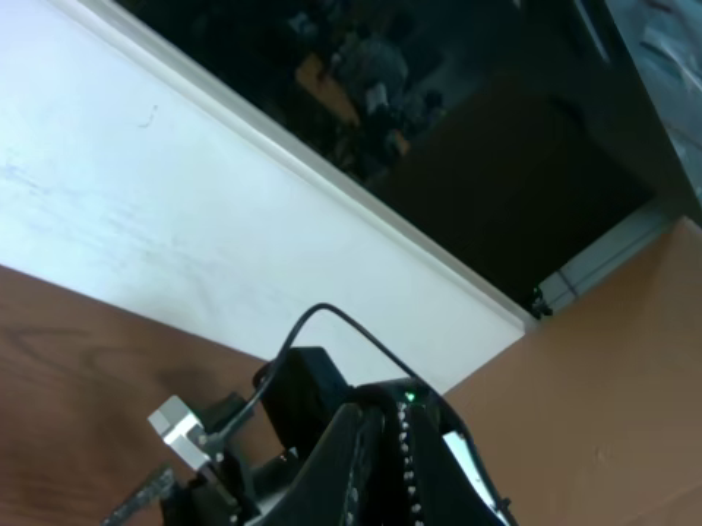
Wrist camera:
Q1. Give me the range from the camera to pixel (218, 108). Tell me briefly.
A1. In camera coordinates, pixel (218, 108) has a depth of 0.586 m.

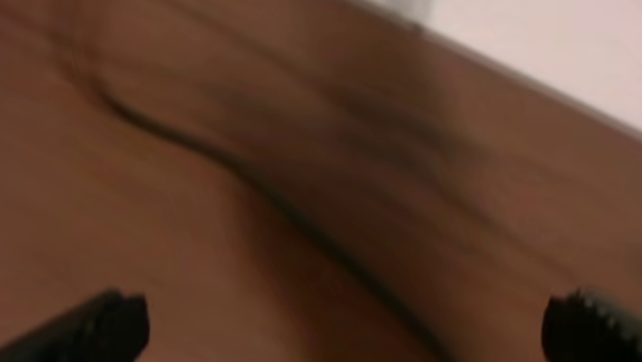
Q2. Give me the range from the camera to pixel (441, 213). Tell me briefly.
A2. In camera coordinates, pixel (441, 213) has a depth of 0.299 m.

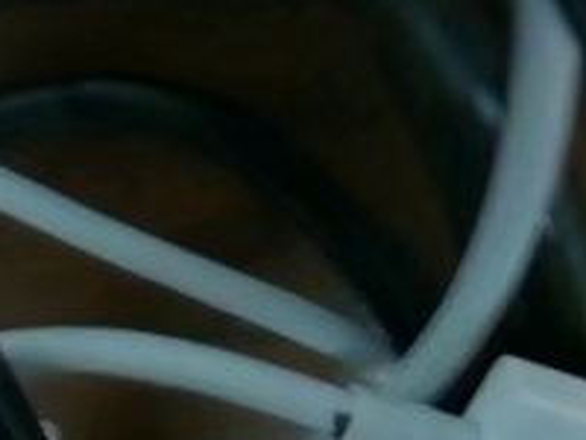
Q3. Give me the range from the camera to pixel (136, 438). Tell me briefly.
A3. In camera coordinates, pixel (136, 438) has a depth of 0.086 m.

